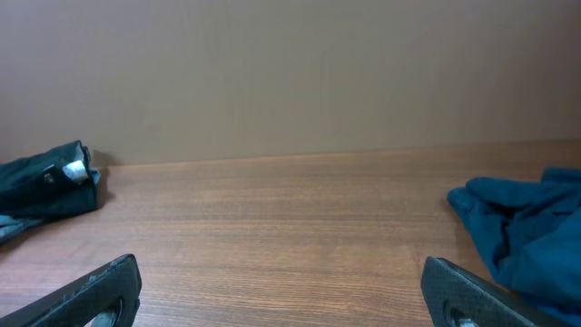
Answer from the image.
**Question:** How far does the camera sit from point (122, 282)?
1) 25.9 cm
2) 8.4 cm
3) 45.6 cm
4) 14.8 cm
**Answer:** 2) 8.4 cm

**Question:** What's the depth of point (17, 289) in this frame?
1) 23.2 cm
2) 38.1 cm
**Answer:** 2) 38.1 cm

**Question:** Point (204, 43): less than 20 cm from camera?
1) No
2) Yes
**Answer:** 1) No

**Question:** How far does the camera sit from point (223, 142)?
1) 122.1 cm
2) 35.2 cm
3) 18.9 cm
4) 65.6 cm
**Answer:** 4) 65.6 cm

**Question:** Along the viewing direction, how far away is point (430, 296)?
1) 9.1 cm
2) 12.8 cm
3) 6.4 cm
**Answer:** 1) 9.1 cm

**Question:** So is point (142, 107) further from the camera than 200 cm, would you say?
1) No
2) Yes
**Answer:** 1) No

